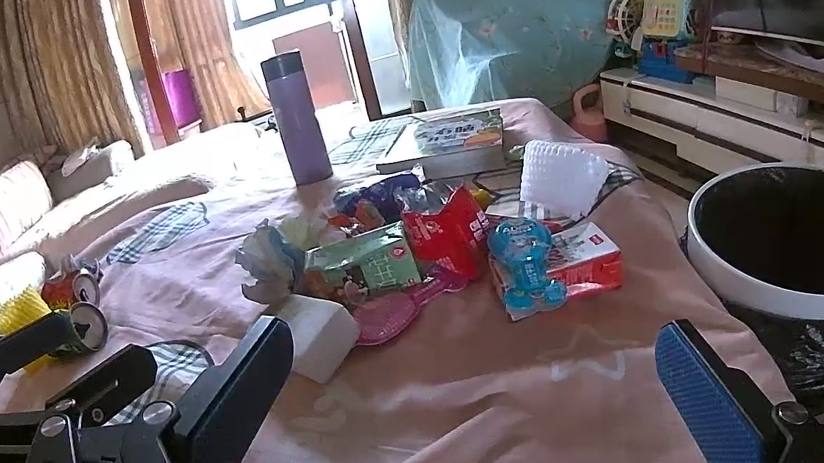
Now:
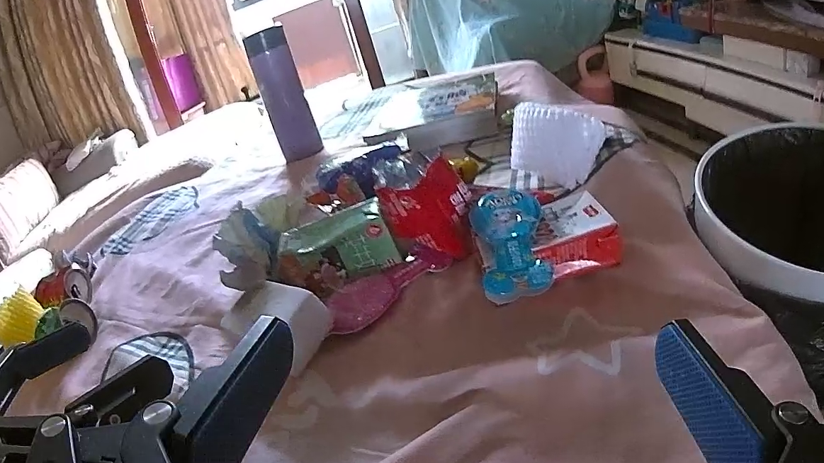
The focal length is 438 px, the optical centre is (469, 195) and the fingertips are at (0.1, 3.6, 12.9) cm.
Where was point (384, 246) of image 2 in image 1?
[405, 267]
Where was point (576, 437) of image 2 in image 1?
[586, 433]
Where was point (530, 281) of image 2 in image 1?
[546, 298]
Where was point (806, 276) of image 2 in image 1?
[787, 296]
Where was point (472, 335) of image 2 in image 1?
[490, 346]
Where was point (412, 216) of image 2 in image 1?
[435, 240]
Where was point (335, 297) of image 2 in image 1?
[359, 312]
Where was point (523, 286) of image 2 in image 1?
[540, 302]
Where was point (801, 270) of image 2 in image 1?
[783, 291]
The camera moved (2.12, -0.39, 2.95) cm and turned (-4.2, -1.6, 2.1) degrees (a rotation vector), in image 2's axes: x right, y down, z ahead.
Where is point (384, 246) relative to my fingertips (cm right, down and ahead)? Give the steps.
In image 1: (405, 267)
Lens distortion: small
With the camera's turn undone = (405, 267) rotated by (4.2, 1.6, -2.1) degrees = (420, 236)
Shift in x = 420 − 384 = 36 px
Pixels from centre = 420 − 469 = -49 px
Depth = (focal length × move right − pixels from centre × move ahead) / shift = (438 × 2.12 − (-49) × 2.95) / 36 = (928.56 − (-144.55)) / 36 = 1073.11 / 36 = 29.8 cm
Right of the camera ≈ -5.9 cm
Down from the camera ≈ 3.6 cm
Offset = (right, down, depth) − fingertips = (-5.9, 3.6, 29.8) − (0.1, 3.6, 12.9) = (-6.0, 0.0, 16.9) cm
If I closed now, would that point be between the fingertips? no
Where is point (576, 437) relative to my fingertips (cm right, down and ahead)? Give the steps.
In image 1: (586, 433)
Lens distortion: noticeable, but triangulation still works here
With the camera's turn undone = (586, 433) rotated by (4.2, 1.6, -2.1) degrees = (603, 390)
Shift in y = 390 − 437 = -47 px
Pixels from centre = 390 − 195 = 195 px
Depth = (focal length × move down − pixels from centre × move ahead) / shift = (438 × (-0.39) − 195 × 2.95) / (-47) = (-170.82 − 575.25) / (-47) = -746.07 / (-47) = 15.9 cm
Right of the camera ≈ 4.5 cm
Down from the camera ≈ 10.1 cm
Offset = (right, down, depth) − fingertips = (4.5, 10.1, 15.9) − (0.1, 3.6, 12.9) = (4.4, 6.5, 3.0) cm
If I closed now, would that point be between the fingertips? no
